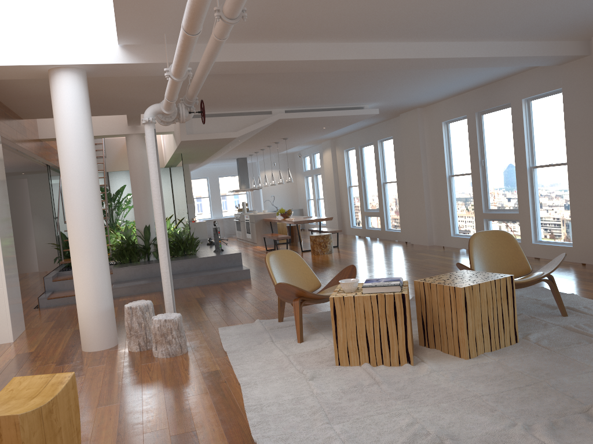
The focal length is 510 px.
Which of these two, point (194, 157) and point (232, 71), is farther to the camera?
point (194, 157)

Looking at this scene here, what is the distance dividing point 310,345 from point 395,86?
15.2 feet

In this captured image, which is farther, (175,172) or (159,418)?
(175,172)

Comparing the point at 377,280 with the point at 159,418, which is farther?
the point at 377,280

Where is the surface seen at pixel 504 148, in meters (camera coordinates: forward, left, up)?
(8.07, -3.27, 1.15)

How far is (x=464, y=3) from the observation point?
4509 millimetres

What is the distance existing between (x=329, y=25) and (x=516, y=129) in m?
4.19

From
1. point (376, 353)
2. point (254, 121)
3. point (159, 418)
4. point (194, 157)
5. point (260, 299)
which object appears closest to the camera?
point (159, 418)

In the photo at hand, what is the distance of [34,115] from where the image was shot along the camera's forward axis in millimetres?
7082

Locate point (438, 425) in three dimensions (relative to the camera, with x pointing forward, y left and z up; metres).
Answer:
(2.67, -0.74, -1.06)

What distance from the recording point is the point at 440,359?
12.0 ft

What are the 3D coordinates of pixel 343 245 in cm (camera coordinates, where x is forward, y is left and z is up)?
(1160, -107, -54)

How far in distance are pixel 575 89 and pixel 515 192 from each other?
6.11 feet

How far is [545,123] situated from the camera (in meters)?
7.26

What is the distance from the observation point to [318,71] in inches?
242

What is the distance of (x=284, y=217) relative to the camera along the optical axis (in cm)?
1268

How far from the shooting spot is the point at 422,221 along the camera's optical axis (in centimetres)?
1026

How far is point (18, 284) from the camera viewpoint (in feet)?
19.6

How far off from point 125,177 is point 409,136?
7.09 meters

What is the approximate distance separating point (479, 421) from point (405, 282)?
1413 mm

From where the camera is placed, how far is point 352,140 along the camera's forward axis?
43.8ft

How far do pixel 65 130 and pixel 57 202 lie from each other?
6313 mm

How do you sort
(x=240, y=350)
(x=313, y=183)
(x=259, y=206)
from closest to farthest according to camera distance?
(x=240, y=350)
(x=313, y=183)
(x=259, y=206)
